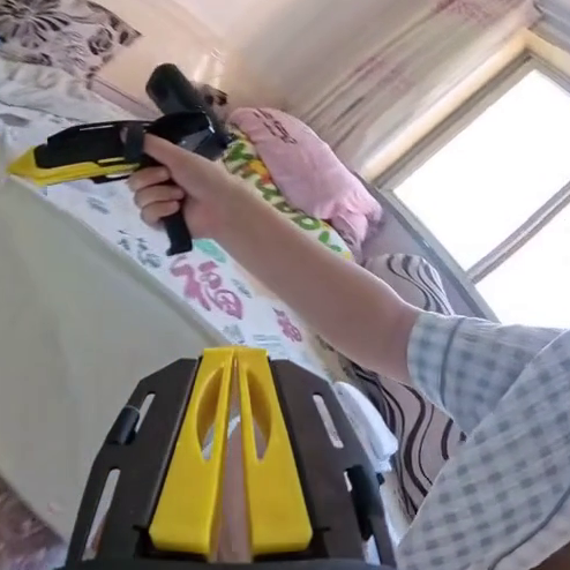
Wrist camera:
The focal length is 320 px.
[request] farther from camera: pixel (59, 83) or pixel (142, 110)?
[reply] Pixel (142, 110).
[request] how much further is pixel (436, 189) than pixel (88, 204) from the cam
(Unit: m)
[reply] Approx. 1.38 meters.
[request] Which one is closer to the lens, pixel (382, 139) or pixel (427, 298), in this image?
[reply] Pixel (427, 298).
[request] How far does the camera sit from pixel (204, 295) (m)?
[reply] Approx. 0.85 meters.
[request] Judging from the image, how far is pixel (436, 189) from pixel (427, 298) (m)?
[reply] Approx. 1.16 meters.
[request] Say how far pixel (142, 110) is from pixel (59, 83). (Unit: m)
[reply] Approx. 0.82 meters.
